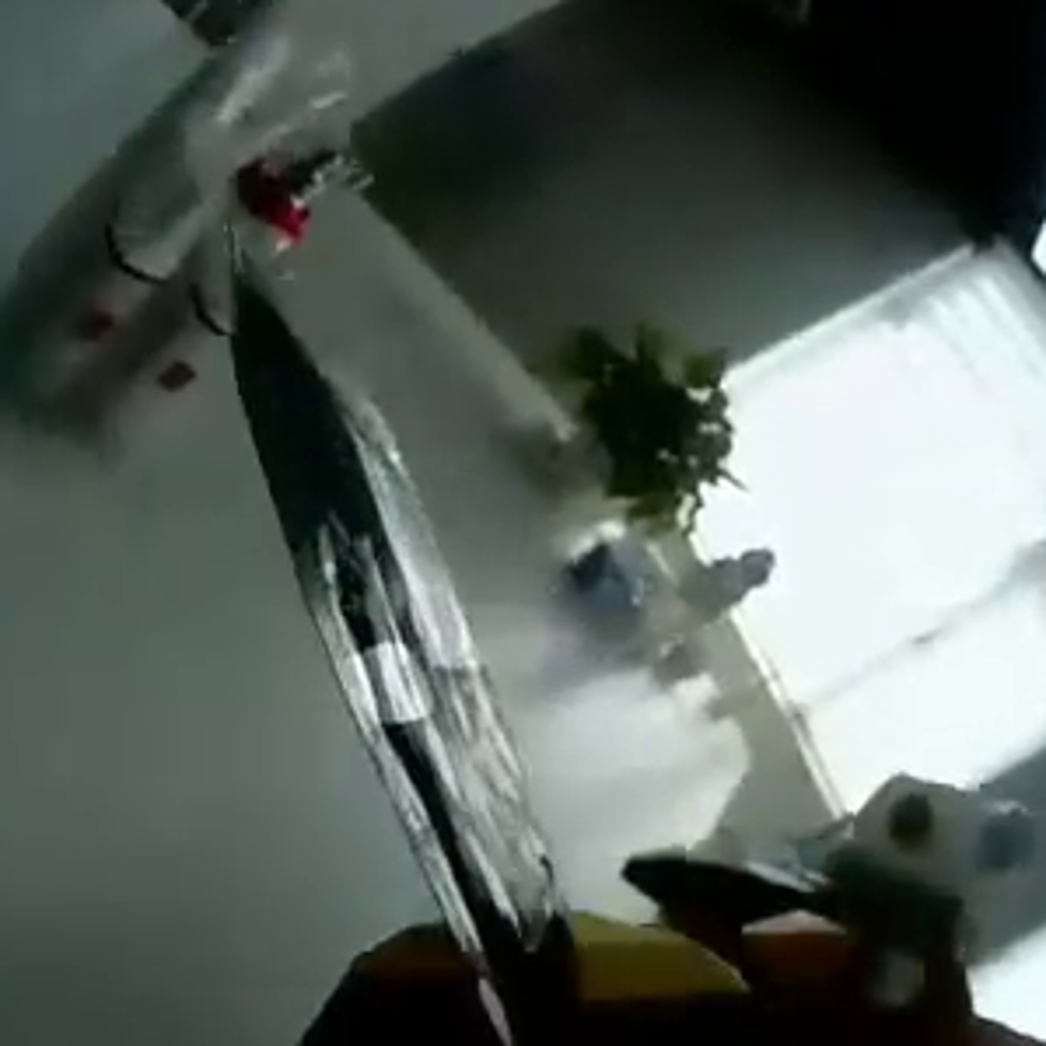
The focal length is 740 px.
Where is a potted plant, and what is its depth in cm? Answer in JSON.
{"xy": [645, 400], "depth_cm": 118.0}
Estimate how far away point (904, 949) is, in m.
0.260
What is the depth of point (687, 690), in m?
1.446
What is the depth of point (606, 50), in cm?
271.3
